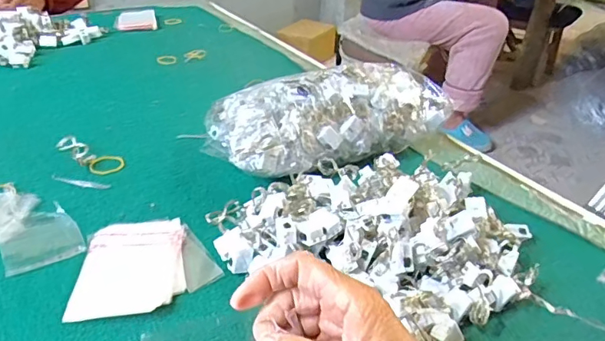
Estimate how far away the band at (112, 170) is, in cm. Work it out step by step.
Edges: (88, 168), (125, 161)
Real size ≈ 4.4 cm
Size in pixels = √((125 - 88)² + (168 - 161)²) = 38 px
Focal length ≈ 490 px
Distance = focal length × real size / size in pixels = 490 × 4.4 / 38 = 56.7 cm
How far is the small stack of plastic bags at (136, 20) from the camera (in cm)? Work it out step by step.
Edges: (115, 22), (157, 21)
Real size ≈ 8.9 cm
Size in pixels = √((157 - 115)² + (22 - 21)²) = 42 px
Distance = focal length × real size / size in pixels = 490 × 8.9 / 42 = 103.8 cm
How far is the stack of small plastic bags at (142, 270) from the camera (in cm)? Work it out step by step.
Edges: (71, 292), (224, 273)
Real size ≈ 13.8 cm
Size in pixels = √((224 - 71)² + (292 - 273)²) = 154 px
Distance = focal length × real size / size in pixels = 490 × 13.8 / 154 = 43.9 cm
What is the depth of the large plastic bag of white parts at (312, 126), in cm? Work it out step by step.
Edges: (203, 149), (447, 97)
Real size ≈ 30.5 cm
Size in pixels = √((447 - 203)² + (149 - 97)²) = 249 px
Distance = focal length × real size / size in pixels = 490 × 30.5 / 249 = 60.0 cm
